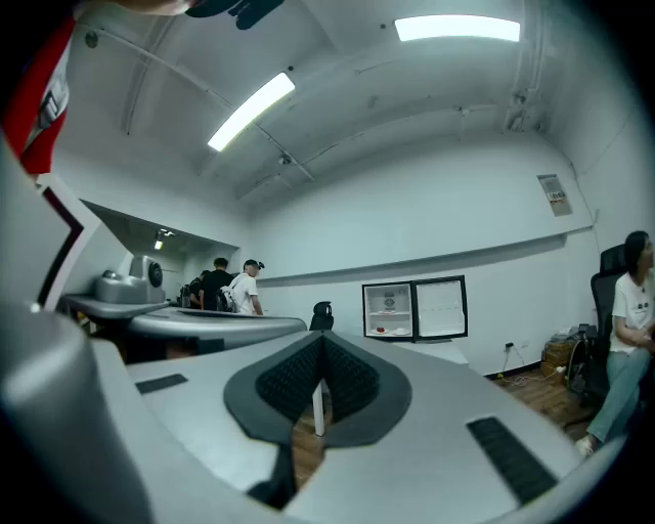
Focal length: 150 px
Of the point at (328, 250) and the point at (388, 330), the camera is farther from the point at (328, 250).
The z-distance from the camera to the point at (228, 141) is 139 centimeters.
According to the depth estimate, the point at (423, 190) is 157 centimeters from the camera.
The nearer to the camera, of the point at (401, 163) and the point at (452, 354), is the point at (452, 354).
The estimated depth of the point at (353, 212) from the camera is 199 centimeters.
